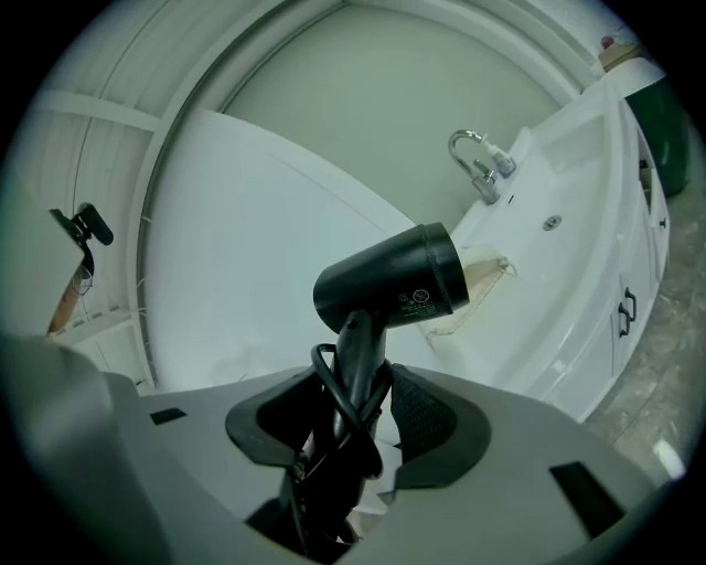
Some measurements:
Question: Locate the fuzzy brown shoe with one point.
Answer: Not in the image.

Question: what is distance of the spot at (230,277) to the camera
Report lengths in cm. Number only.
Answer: 75.2

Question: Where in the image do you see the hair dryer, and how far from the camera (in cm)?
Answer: (392,288), 10.9 cm

